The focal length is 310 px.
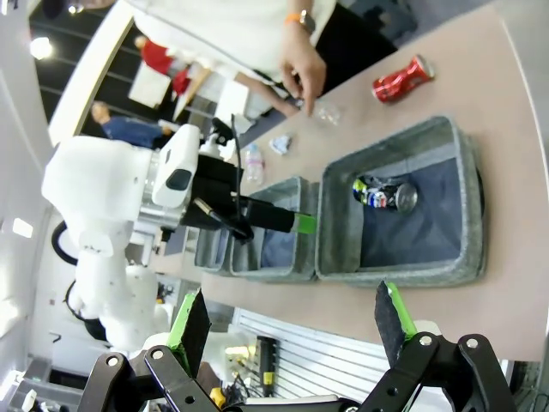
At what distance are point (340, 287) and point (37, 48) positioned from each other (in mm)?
5565

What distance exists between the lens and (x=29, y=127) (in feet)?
9.377

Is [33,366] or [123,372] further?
[33,366]

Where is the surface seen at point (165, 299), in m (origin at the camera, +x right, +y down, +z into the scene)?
(-0.819, 0.637, 2.232)

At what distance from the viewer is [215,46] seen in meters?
0.785

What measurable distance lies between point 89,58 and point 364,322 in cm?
725.0

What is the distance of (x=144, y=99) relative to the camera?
5.899 m

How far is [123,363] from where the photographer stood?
89 millimetres

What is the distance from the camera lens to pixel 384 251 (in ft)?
1.705

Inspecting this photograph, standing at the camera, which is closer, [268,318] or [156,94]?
[268,318]

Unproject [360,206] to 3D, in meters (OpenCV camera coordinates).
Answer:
(0.169, -0.016, 0.595)

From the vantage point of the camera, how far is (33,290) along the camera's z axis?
456.6cm

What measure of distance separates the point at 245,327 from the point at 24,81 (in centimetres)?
314.8

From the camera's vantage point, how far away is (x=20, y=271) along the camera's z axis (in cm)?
361.9

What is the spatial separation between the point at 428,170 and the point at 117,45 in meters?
7.404

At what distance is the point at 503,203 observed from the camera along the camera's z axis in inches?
13.96

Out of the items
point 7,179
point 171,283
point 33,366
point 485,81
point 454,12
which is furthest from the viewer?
point 33,366
